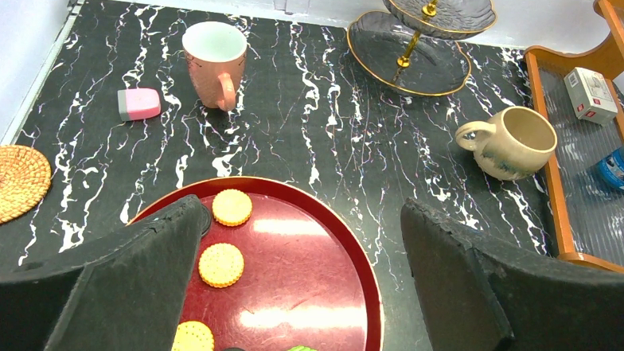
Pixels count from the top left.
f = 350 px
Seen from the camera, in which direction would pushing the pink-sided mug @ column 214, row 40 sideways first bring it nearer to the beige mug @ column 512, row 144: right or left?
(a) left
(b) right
(b)
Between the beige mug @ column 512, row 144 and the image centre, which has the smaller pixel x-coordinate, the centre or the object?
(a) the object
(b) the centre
(b)
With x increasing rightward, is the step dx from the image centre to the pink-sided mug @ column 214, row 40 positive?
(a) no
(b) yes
(a)
